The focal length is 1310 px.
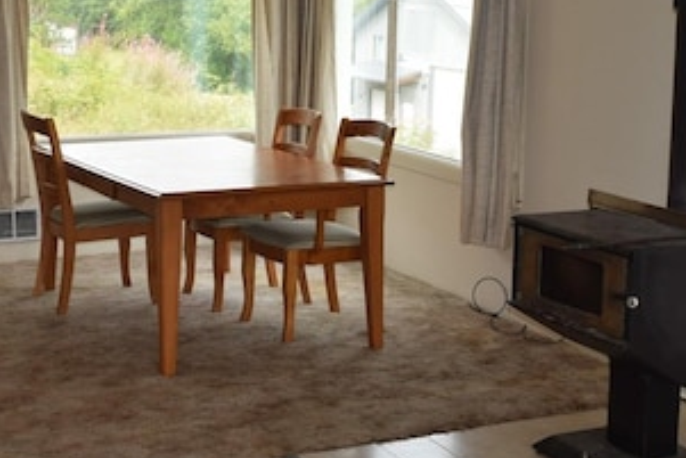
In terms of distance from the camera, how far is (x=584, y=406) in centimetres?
449

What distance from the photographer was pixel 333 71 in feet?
22.5

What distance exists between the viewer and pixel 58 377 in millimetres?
4715

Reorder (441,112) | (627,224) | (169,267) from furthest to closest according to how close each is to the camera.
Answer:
(441,112)
(169,267)
(627,224)

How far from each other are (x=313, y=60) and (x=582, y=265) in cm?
353

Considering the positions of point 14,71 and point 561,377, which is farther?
point 14,71

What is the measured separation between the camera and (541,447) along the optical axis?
4013 millimetres

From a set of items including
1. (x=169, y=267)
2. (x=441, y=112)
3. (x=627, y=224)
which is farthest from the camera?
(x=441, y=112)

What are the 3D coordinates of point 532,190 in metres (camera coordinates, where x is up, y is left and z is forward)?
(0.16, -0.78, 5.41)

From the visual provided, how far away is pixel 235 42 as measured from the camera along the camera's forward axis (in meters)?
7.12

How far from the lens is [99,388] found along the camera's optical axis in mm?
4597

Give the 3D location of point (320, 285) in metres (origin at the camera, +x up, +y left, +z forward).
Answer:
(-0.26, 0.11, 6.17)

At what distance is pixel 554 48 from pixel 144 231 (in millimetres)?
1847

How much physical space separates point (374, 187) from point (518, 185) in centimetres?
76

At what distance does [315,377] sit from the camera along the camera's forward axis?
4759 mm

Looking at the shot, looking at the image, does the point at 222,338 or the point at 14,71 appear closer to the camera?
the point at 222,338

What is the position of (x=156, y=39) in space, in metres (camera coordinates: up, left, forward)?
(1.00, 0.99, 6.88)

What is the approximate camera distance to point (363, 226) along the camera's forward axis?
5.04 metres

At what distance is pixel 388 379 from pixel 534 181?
3.80ft

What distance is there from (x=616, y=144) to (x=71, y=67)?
3.04 metres

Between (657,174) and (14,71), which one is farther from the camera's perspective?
(14,71)

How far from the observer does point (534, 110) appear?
5.36m

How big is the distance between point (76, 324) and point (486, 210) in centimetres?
175
